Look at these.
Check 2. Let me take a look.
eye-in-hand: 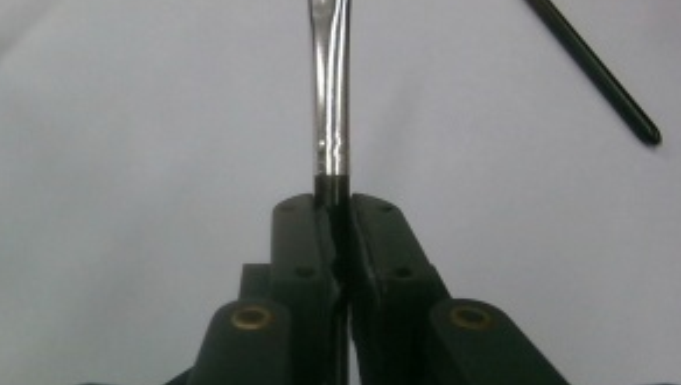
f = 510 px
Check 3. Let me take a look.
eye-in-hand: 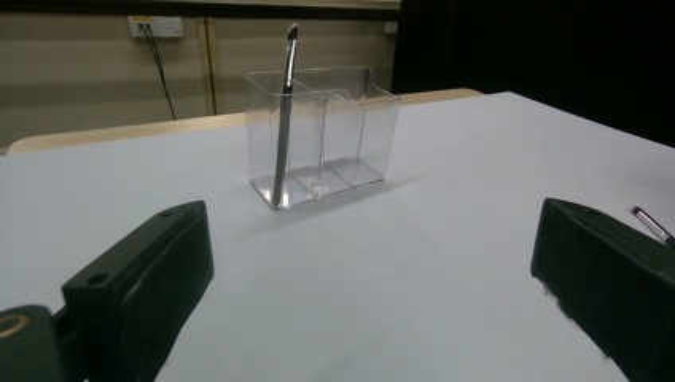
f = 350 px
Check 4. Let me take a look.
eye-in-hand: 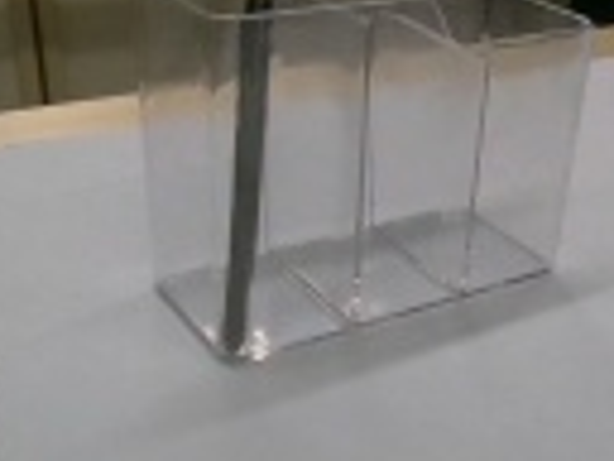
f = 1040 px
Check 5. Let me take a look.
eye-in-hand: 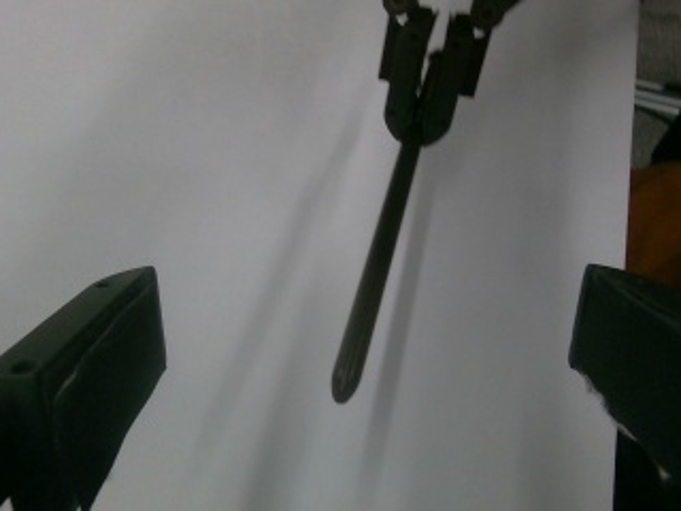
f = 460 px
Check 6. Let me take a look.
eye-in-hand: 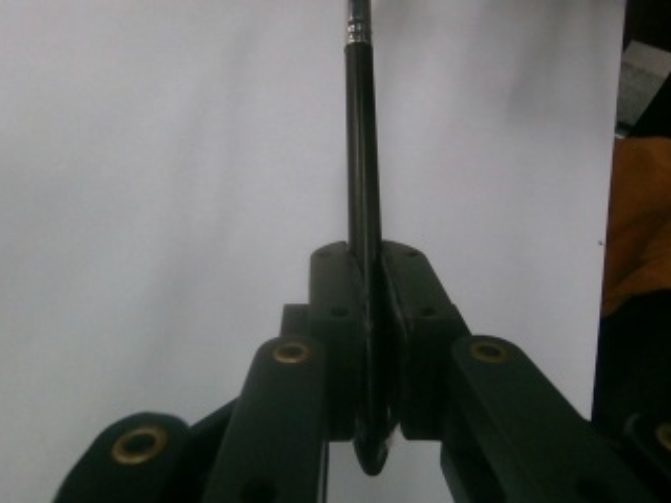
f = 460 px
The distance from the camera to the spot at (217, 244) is 16.9 centimeters.
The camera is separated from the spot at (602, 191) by 22.2 centimeters.
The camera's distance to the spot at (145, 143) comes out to 18.3 centimeters.
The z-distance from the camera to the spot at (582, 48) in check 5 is 27.6 centimeters.
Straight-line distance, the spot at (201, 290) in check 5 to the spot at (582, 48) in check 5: 25.7 centimeters.
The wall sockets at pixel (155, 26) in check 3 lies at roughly 119.9 centimeters from the camera.
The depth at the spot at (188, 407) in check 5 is 17.0 centimeters.
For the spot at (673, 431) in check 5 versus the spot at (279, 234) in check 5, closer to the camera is the spot at (673, 431) in check 5.
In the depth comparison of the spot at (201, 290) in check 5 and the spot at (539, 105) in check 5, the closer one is the spot at (201, 290) in check 5.
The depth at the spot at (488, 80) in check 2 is 23.6 centimeters.
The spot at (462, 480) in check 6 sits 6.9 centimeters from the camera.
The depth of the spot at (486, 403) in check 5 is 18.1 centimeters.
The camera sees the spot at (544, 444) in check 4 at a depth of 26.9 centimeters.
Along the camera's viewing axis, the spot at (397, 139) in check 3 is 44.9 centimeters out.
